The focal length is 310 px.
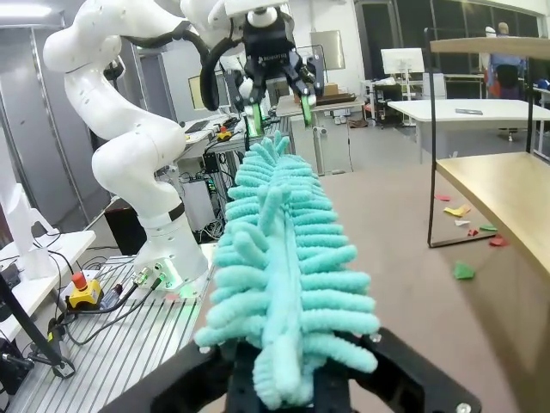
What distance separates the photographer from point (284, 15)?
0.366 meters

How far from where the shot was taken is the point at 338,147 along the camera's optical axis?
4.123m

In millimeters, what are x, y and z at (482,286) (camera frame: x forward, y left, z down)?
(390, -316, 109)

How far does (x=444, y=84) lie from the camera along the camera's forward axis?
4.316 meters

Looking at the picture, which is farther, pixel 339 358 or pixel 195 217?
pixel 195 217

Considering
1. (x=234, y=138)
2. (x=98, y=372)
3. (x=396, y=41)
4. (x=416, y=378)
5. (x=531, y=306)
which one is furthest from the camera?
(x=396, y=41)

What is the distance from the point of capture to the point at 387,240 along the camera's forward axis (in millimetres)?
549

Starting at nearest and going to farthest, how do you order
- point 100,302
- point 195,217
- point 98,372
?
point 98,372
point 100,302
point 195,217

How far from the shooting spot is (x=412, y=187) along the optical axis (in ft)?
2.365

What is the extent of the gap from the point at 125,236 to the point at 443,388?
239.5 cm

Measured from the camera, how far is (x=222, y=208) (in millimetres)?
2375

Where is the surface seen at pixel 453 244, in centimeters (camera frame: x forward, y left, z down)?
(49.2, -32.0, 5.5)

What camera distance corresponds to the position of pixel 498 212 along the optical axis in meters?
0.274

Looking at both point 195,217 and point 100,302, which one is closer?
point 100,302

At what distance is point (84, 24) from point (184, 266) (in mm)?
626

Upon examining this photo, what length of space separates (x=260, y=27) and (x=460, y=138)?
3.817m

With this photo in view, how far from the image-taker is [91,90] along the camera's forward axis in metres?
0.581

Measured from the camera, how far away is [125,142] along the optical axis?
58.9 centimetres

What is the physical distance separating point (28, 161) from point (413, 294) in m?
3.371

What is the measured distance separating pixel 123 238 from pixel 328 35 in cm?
518.0

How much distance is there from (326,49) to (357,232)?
5.794 meters

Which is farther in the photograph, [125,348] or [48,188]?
[48,188]

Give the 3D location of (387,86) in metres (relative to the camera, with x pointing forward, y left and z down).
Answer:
(4.784, -1.924, -2.200)
